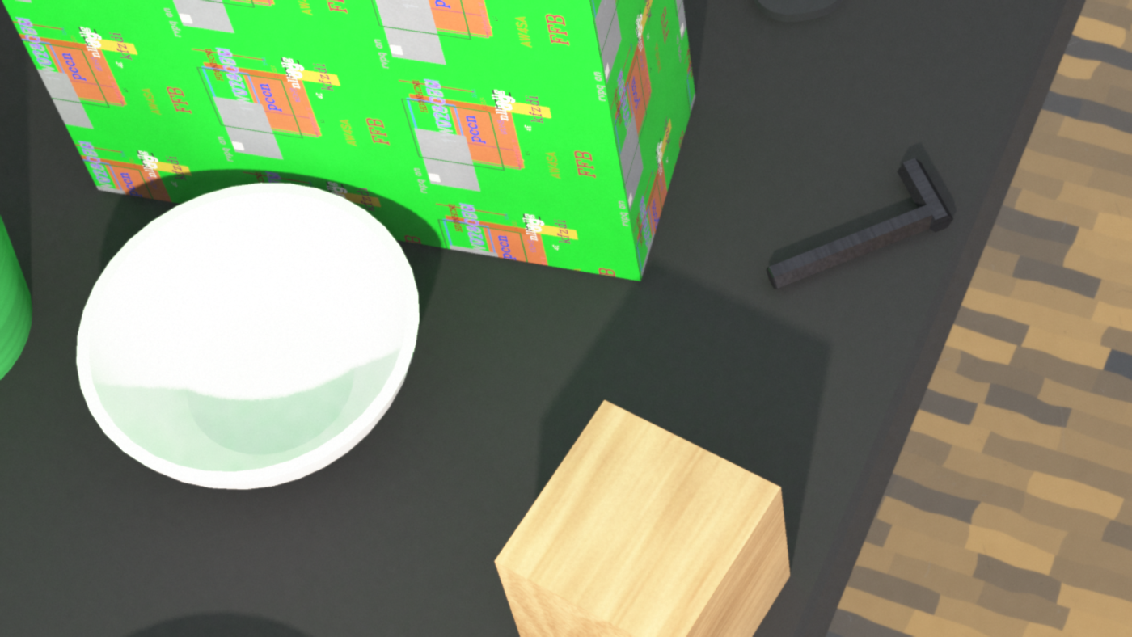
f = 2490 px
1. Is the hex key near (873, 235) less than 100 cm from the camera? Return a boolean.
True
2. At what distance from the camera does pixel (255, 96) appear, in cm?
60.7 cm
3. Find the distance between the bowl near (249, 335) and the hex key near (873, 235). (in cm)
16.1 cm
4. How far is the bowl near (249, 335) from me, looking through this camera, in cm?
63.6 cm
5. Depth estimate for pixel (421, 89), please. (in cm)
58.4 cm
